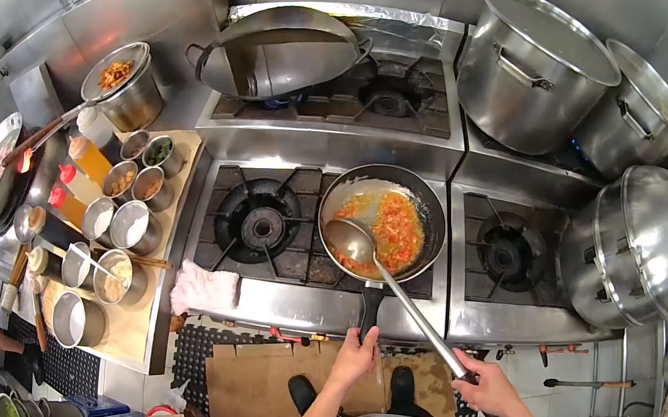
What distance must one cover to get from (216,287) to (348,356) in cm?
37.3

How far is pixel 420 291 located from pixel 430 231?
14.6 cm

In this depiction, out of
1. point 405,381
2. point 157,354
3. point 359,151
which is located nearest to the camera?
point 157,354

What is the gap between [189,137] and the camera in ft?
2.650

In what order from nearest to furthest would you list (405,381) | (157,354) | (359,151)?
(157,354) < (359,151) < (405,381)

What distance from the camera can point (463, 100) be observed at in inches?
28.34

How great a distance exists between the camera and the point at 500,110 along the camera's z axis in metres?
0.646

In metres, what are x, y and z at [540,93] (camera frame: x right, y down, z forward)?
(0.452, -0.275, 0.546)

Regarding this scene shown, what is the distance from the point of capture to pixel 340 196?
740mm

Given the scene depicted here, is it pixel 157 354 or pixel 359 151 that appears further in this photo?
pixel 359 151

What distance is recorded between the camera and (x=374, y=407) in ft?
3.678

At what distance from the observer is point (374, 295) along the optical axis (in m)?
0.603

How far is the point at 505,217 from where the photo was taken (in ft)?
2.599

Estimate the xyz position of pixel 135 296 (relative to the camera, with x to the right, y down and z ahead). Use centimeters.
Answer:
(-48.5, 19.5, 61.5)

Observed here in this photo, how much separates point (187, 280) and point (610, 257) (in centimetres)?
100.2

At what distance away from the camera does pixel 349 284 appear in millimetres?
693

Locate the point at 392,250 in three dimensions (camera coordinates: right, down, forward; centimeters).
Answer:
(13.7, 9.7, 71.1)

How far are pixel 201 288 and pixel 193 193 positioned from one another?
0.296 m

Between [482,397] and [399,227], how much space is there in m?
0.445

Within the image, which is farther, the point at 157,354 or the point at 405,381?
the point at 405,381

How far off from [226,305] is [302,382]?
29.45 inches

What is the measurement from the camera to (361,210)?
75.9 centimetres
